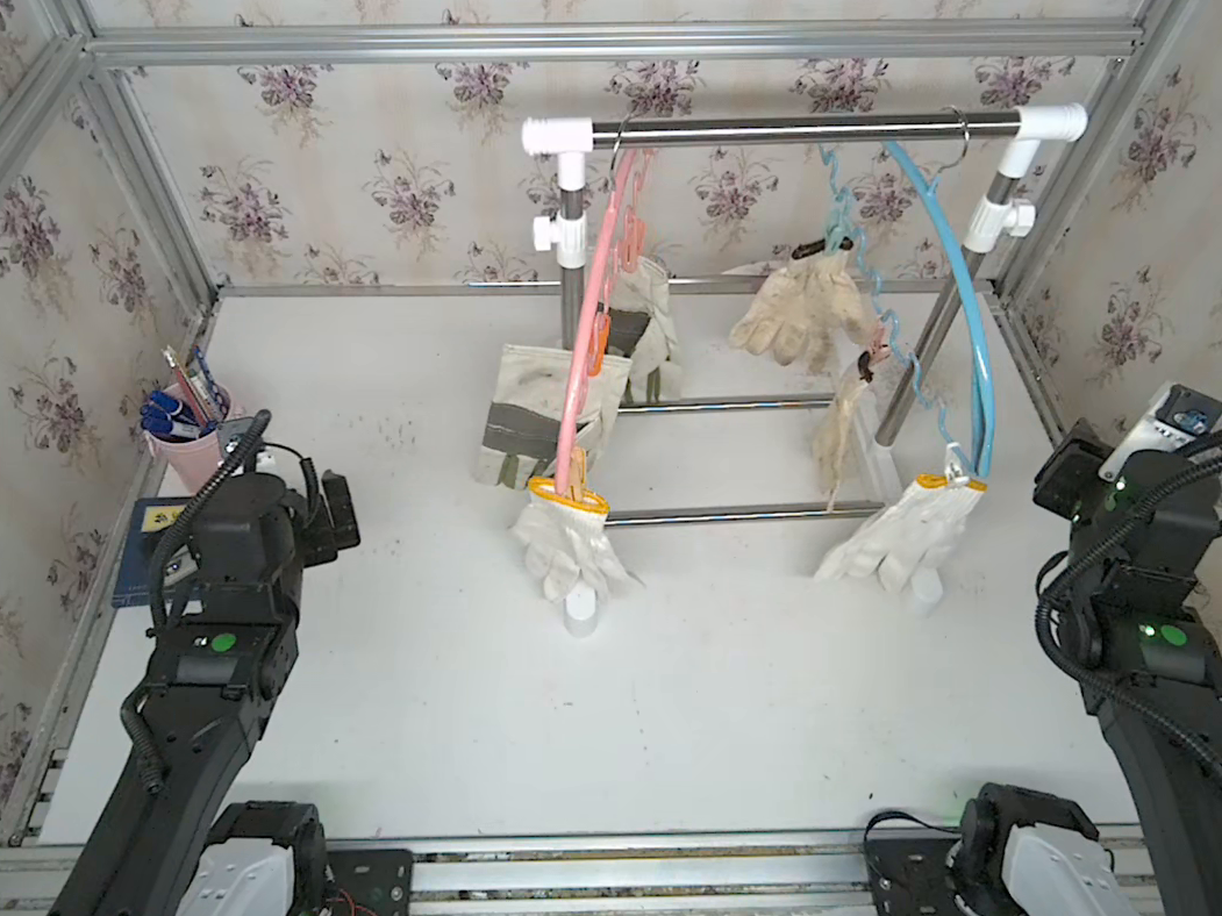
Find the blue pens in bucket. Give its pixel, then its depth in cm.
(193, 406), 98.0 cm
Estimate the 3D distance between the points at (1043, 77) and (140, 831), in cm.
116.2
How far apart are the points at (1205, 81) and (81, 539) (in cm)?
135.1
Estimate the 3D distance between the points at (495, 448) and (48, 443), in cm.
49.3
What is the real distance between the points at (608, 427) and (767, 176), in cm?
48.0
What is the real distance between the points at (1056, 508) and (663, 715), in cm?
41.8
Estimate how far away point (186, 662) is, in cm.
56.3
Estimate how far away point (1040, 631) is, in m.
0.597
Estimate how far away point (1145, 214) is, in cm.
101.3
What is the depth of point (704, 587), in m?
0.935
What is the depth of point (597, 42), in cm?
95.2
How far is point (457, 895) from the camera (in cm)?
76.1
